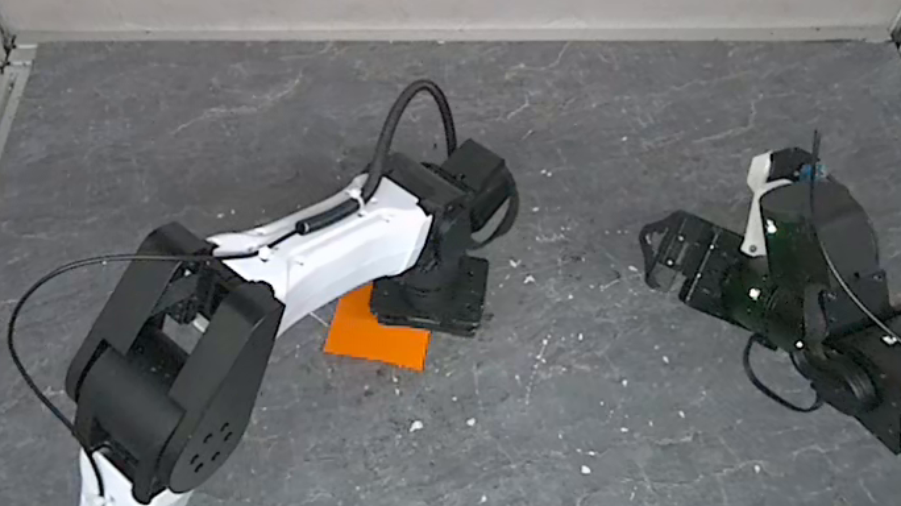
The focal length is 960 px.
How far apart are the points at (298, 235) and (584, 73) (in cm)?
69.3
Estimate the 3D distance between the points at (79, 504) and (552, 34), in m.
0.854
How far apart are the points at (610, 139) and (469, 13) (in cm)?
26.0
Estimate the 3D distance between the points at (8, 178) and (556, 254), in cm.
62.5
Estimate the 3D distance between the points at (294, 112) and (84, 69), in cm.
27.9
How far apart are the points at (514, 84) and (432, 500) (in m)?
0.517
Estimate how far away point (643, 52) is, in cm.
122.7
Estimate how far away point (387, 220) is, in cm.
65.9
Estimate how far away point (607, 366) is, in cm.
94.6
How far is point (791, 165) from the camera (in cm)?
75.3
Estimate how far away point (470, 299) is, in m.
0.856
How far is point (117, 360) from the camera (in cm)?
54.7
